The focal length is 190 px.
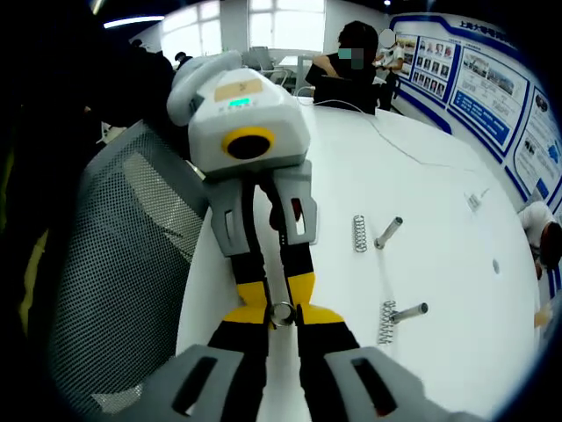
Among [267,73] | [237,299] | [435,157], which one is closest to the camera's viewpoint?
[237,299]

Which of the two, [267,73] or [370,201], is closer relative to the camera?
[370,201]

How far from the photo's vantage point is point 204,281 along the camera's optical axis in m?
0.196

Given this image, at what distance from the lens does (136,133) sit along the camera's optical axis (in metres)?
0.157

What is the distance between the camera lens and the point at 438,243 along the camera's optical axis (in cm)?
22.7

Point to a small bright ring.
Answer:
(281,311)

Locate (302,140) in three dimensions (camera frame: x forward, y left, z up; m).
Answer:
(0.099, -0.011, 0.044)

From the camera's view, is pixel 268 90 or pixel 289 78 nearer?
pixel 268 90

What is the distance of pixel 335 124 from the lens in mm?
447

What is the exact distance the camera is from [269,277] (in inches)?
8.01

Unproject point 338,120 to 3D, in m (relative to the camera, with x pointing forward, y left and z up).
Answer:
(0.471, -0.159, 0.283)

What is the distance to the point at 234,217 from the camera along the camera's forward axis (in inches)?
5.16

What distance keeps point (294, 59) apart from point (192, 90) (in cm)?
285.9

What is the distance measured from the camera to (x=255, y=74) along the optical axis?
3.12 inches

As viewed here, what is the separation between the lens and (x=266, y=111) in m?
0.073

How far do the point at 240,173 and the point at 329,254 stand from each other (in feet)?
0.490

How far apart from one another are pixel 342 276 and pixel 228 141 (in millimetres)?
189

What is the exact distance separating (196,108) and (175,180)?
177 mm
